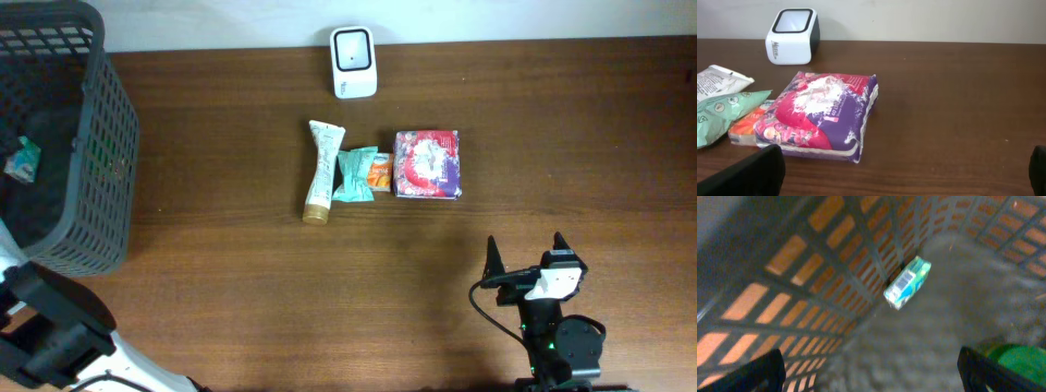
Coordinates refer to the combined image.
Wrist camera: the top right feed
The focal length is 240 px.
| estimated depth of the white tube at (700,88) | 13.6 in |
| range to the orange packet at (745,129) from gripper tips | 11.7 in |
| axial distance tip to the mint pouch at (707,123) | 6.4 in |
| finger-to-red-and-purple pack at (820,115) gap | 8.3 in |
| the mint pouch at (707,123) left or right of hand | left |
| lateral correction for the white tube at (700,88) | left |
